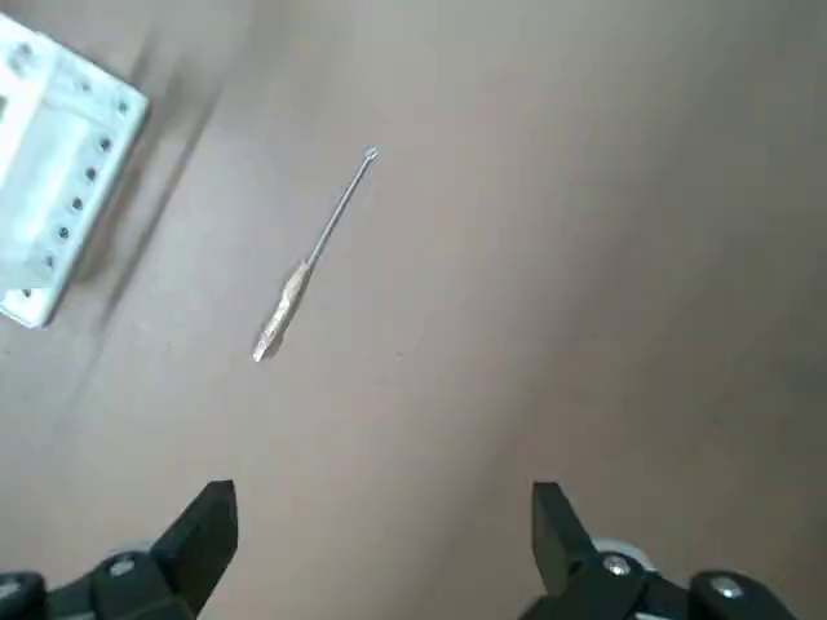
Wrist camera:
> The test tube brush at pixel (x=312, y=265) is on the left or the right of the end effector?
left
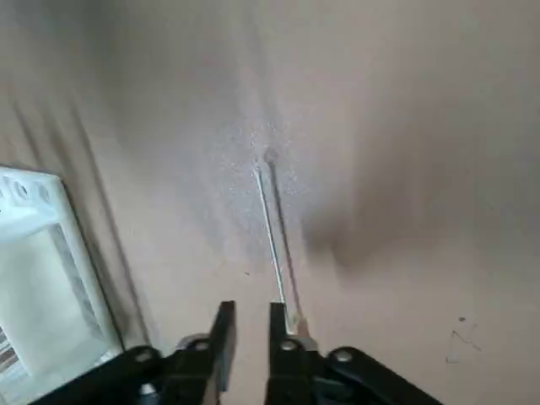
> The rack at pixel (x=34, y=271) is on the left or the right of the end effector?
left
